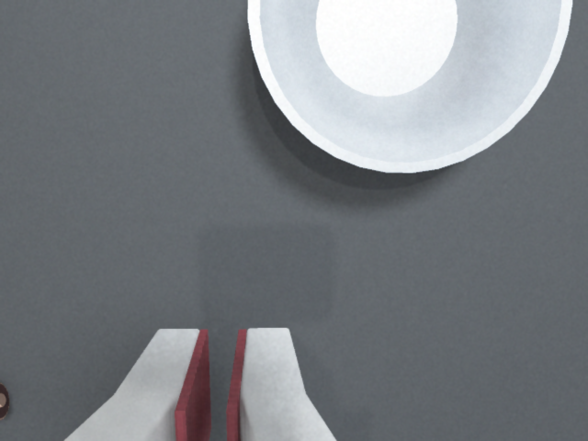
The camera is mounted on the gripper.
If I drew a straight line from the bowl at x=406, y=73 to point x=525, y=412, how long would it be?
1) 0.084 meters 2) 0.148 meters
2
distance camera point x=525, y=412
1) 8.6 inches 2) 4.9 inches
1
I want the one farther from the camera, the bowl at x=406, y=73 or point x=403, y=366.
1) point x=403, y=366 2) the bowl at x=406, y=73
1
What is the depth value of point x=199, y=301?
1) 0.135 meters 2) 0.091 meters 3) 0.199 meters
3
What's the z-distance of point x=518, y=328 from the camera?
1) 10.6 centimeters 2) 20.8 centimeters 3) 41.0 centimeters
2
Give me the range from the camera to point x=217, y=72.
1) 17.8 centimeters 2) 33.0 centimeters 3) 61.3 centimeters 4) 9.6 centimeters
1
